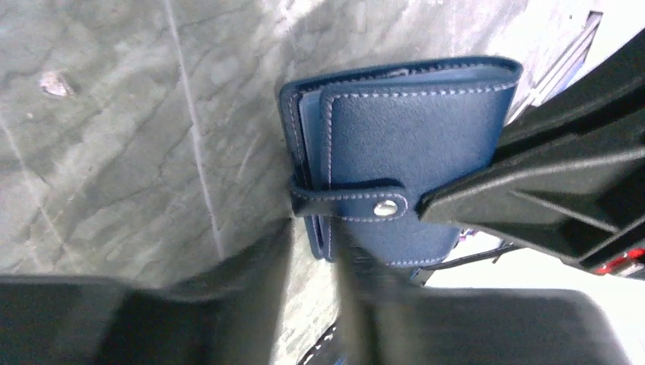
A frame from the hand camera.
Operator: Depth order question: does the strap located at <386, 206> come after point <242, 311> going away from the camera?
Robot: yes
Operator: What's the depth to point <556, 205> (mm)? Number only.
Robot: 133
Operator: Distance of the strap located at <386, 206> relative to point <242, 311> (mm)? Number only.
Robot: 70
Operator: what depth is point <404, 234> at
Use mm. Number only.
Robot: 149
